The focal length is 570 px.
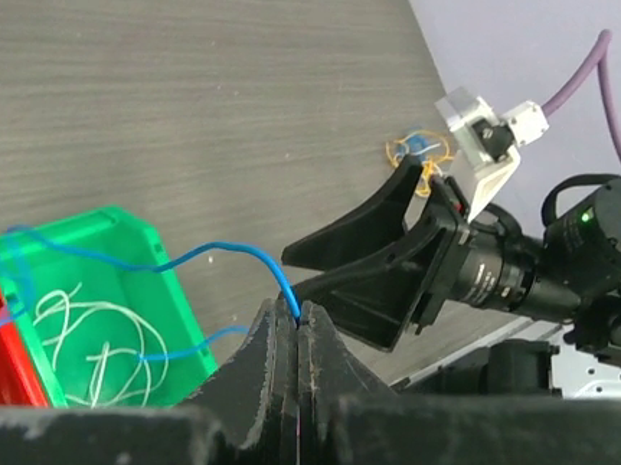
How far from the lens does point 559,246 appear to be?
345 mm

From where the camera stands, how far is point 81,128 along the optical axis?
20.35 inches

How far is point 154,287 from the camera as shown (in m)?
0.448

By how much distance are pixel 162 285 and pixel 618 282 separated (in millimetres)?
317

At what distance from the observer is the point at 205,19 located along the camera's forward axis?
0.652 m

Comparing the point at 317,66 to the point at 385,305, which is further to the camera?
the point at 317,66

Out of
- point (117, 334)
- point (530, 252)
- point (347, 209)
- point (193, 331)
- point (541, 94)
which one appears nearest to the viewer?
point (530, 252)

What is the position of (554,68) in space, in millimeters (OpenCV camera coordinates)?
(357, -241, 831)

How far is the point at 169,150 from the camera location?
0.566 metres

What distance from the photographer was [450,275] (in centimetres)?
34.4

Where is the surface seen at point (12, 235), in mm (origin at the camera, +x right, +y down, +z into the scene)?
(-223, 2, 420)

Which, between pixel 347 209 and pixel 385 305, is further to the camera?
pixel 347 209

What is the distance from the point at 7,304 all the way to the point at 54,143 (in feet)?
0.608

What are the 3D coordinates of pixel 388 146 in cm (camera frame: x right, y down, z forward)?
(10.7, -11.8, 78.0)

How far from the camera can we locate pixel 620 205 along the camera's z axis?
323 millimetres

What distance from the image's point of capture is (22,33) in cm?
51.2

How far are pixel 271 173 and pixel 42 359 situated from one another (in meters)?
0.338

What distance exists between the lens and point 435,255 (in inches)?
12.98

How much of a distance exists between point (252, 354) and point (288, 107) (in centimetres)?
61.1

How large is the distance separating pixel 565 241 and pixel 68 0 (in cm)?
50.0

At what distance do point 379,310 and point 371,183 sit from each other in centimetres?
39.3

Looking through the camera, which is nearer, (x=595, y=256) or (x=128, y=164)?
(x=595, y=256)

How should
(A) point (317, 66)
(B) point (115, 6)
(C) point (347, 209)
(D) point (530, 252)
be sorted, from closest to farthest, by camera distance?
(D) point (530, 252) < (B) point (115, 6) < (C) point (347, 209) < (A) point (317, 66)
